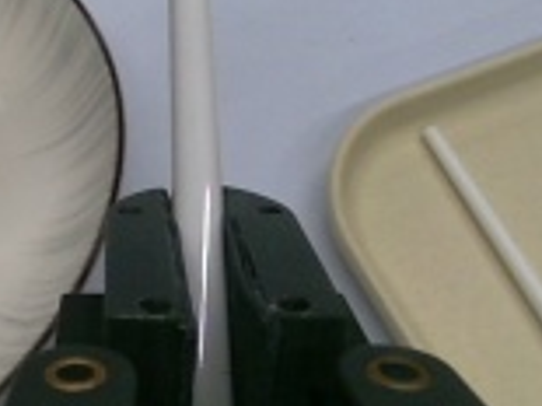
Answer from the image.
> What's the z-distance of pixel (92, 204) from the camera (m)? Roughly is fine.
0.17
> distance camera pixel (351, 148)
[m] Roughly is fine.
0.20
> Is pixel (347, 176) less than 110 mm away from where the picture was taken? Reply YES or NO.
NO
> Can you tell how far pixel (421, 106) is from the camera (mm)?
214
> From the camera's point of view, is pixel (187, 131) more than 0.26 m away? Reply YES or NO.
NO
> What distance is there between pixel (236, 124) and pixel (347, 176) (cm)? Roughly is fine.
4
